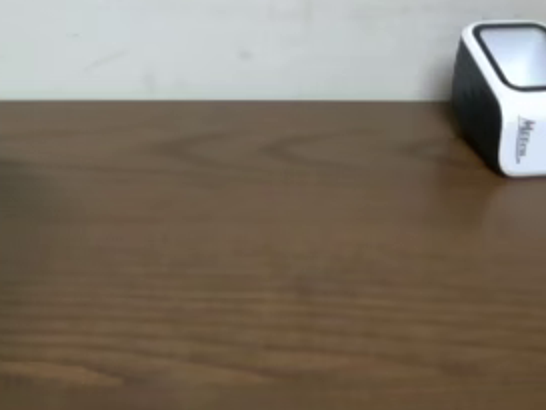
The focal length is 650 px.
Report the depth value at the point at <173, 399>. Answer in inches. Somewhere near 12 inches.
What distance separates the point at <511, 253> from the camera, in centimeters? That's 42 centimeters.
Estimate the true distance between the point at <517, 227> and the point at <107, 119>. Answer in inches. They're about 13 inches apart.
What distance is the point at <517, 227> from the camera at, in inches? Somewhere near 17 inches.
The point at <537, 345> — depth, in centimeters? It's 35 centimeters away.
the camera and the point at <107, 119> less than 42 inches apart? yes
